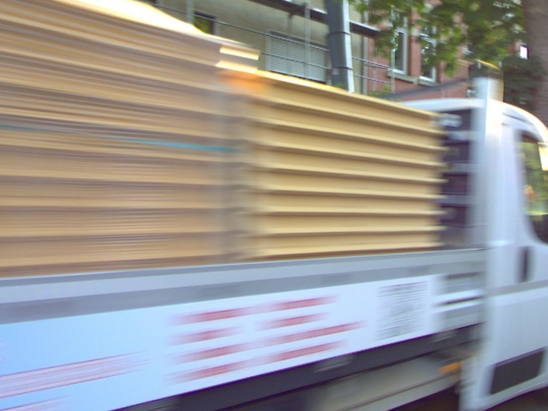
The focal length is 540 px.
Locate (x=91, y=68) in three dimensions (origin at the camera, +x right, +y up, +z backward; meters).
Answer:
(-0.54, 0.40, -1.68)

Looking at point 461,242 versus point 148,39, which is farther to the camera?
point 461,242

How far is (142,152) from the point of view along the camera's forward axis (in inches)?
69.3

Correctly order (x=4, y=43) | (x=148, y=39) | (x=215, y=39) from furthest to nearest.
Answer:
1. (x=215, y=39)
2. (x=148, y=39)
3. (x=4, y=43)

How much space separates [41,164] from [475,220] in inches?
88.9

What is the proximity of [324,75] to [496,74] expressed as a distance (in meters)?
1.32

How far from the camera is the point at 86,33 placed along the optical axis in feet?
5.43

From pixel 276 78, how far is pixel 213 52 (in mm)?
251

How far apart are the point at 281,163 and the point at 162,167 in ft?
1.51

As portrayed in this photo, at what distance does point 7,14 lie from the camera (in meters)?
1.55

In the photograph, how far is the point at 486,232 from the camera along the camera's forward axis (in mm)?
2871

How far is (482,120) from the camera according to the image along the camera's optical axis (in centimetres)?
293

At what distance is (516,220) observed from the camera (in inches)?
122

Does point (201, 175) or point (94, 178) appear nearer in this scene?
point (94, 178)

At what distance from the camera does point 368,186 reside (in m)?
2.41

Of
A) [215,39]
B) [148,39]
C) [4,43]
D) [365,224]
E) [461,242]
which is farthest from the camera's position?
[461,242]

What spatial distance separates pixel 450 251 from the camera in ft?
10.3

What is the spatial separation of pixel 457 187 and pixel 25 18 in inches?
92.1

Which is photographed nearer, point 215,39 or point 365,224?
point 215,39

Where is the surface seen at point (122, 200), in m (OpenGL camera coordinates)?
(-0.49, 0.02, -1.81)

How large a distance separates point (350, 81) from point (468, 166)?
1190 mm

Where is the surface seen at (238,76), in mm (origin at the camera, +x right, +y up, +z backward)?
(-121, 441, -1922)

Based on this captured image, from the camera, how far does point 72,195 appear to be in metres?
1.64
